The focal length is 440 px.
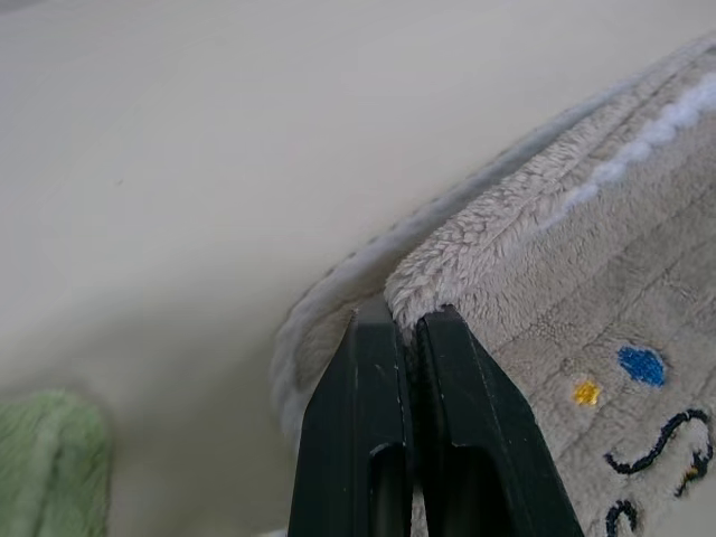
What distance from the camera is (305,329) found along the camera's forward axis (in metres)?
0.12

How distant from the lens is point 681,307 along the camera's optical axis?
0.12 metres

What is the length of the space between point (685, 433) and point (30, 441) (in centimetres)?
16.0

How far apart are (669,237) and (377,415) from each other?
0.11 meters

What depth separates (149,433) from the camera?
0.397 ft

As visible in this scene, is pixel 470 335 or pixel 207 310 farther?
pixel 207 310

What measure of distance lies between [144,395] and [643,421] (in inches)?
5.25

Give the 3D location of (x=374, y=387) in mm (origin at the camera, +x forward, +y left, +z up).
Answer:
(65, -2, -17)

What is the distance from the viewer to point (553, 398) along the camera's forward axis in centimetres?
10.7

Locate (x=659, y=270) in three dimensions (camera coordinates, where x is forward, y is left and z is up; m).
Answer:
(0.123, -0.085, 0.000)

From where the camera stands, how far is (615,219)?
0.408 feet

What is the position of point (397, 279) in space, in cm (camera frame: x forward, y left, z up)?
(8.8, -0.8, -0.2)

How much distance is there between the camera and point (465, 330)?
0.08 m

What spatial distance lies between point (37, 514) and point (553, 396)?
0.405 feet

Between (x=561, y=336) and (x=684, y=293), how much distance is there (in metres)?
0.04

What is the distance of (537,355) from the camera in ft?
0.36

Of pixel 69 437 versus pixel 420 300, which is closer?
pixel 420 300

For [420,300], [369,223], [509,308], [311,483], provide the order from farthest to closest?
[369,223] > [509,308] > [420,300] > [311,483]

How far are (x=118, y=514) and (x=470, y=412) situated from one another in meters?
0.10

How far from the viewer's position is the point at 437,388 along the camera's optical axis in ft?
0.21

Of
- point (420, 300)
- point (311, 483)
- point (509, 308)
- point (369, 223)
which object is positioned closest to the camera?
point (311, 483)

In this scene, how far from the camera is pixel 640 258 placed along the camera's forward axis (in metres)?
0.12

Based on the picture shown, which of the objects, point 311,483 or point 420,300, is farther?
point 420,300
